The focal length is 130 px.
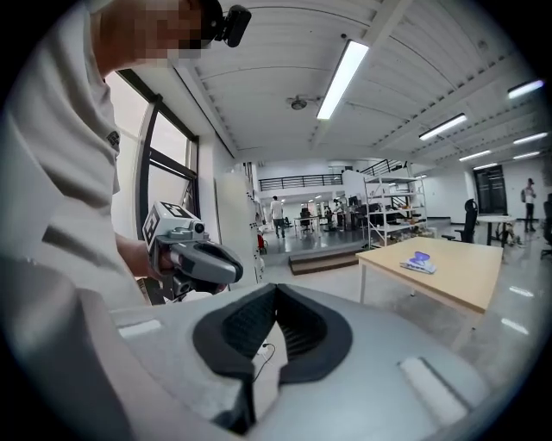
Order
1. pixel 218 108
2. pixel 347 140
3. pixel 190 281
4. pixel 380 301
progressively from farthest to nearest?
1. pixel 347 140
2. pixel 218 108
3. pixel 380 301
4. pixel 190 281

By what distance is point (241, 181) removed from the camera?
178.1cm

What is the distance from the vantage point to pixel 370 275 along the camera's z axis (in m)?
1.996

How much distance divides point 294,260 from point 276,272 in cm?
49.5

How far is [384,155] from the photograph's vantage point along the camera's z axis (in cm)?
316.4

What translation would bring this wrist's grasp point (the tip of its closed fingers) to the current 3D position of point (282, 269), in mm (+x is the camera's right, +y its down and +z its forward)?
(118, 1090, 2778)

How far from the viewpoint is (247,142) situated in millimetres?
2751

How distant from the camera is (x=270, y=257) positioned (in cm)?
328.5

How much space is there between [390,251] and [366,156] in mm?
3477

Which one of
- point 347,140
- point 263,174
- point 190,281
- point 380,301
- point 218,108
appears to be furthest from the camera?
point 263,174

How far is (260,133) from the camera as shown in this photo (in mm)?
2455

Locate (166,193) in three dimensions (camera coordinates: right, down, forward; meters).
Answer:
(-1.364, -0.325, 1.302)

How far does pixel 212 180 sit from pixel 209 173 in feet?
0.429

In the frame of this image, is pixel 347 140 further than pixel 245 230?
Yes

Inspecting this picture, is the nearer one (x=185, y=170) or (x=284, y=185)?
(x=185, y=170)

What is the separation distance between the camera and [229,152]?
8.972 ft

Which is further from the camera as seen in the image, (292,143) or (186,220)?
(292,143)

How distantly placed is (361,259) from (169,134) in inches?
105.15

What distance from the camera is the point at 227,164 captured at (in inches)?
98.51

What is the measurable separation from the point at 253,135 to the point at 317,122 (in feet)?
4.535

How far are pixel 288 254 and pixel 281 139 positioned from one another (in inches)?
112.58

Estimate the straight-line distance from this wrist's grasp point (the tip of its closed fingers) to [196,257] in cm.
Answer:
11.3

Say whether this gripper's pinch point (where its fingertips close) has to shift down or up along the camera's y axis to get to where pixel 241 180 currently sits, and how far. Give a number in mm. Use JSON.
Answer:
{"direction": "up", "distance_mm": 616}

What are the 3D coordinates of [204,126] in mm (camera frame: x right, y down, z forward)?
(-1098, -1415, 1561)

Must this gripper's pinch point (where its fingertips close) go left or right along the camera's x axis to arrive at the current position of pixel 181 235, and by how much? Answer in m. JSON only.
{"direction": "left", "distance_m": 0.150}

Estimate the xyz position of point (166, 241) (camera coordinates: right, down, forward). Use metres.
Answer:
(-0.164, 0.032, 0.155)

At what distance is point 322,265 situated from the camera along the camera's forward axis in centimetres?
256.5
